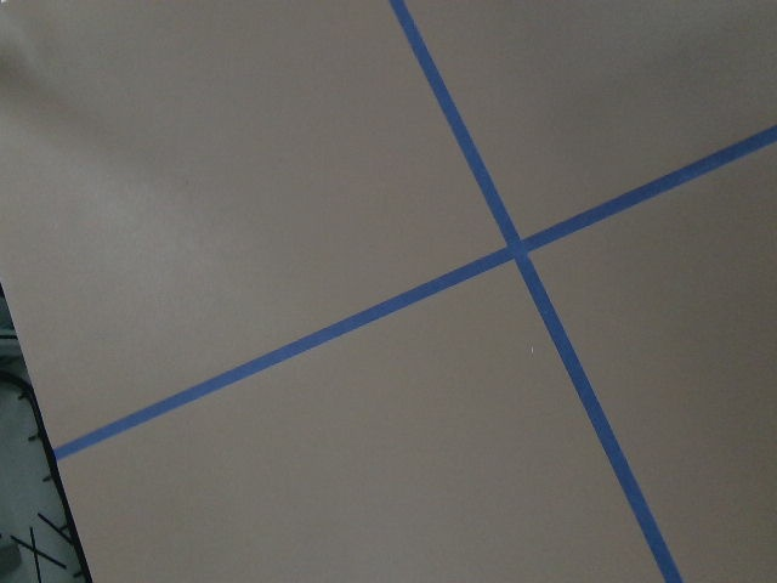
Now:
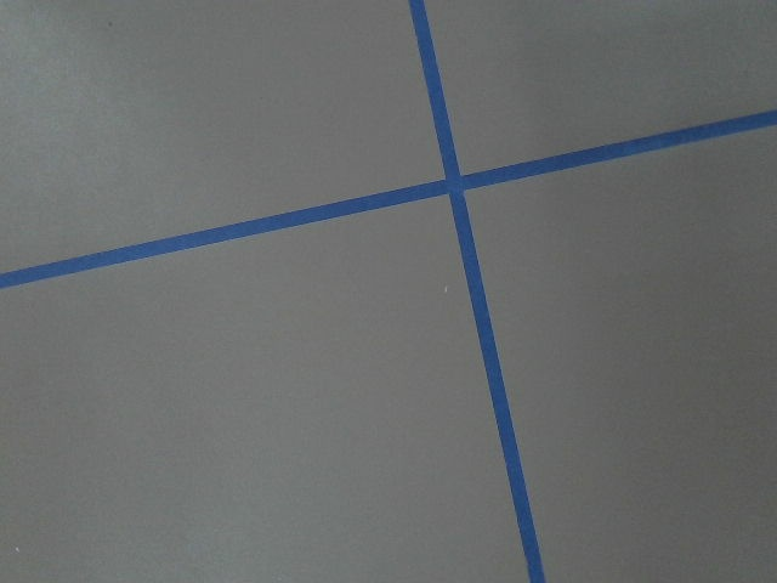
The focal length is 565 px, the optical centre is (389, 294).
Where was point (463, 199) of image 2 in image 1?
[529, 261]
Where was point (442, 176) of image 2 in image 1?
[503, 244]
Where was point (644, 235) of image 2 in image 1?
[718, 255]
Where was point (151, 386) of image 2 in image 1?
[276, 494]
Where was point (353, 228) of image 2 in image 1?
[431, 310]
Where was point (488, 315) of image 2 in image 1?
[579, 366]
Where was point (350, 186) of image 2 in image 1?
[419, 272]
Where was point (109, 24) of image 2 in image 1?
[187, 182]
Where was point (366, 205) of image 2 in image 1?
[437, 287]
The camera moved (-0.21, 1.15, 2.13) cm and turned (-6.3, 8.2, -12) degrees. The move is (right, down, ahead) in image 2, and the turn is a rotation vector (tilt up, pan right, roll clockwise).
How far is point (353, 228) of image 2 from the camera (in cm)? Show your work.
In image 1: (431, 310)
Lens distortion: small
Corrected for the turn = (431, 310) rotated by (6.3, -8.2, 12) degrees = (353, 248)
Disparity in y = 248 - 228 = 20 px
Pixels from centre = 248 - 294 = -46 px
Depth = (focal length * move down - pixels from centre * move ahead) / disparity = (565 * 1.15 - (-46) * 2.13) / 20 = (649.75 - (-97.98)) / 20 = 747.73 / 20 = 37.4 cm
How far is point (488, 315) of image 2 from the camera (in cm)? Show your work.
In image 1: (579, 366)
Lens distortion: small
Corrected for the turn = (579, 366) rotated by (6.3, -8.2, 12) degrees = (480, 330)
Disparity in y = 330 - 315 = 15 px
Pixels from centre = 330 - 294 = 36 px
Depth = (focal length * move down - pixels from centre * move ahead) / disparity = (565 * 1.15 - 36 * 2.13) / 15 = (649.75 - 76.68) / 15 = 573.07 / 15 = 38.2 cm
